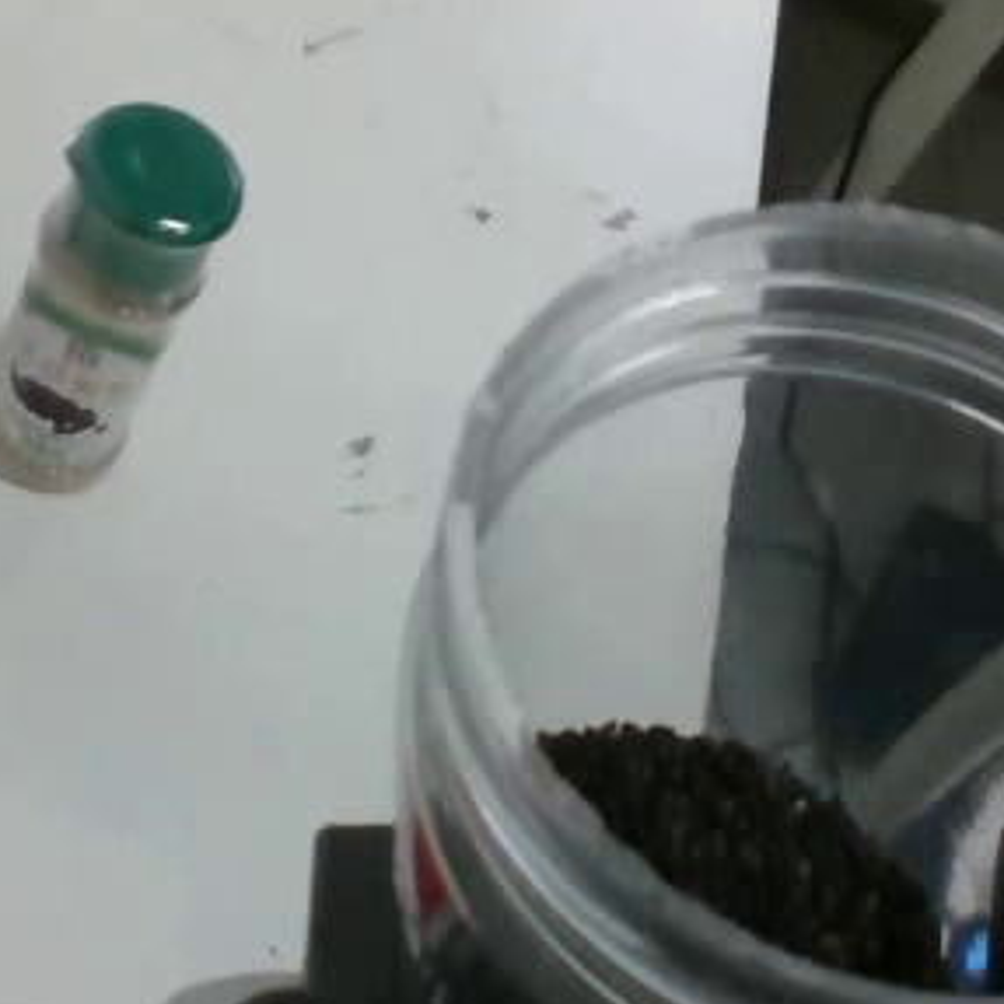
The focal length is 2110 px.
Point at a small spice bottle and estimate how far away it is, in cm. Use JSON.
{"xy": [141, 215], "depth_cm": 44.2}
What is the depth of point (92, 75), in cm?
59.1
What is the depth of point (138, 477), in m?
0.54
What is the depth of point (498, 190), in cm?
62.7
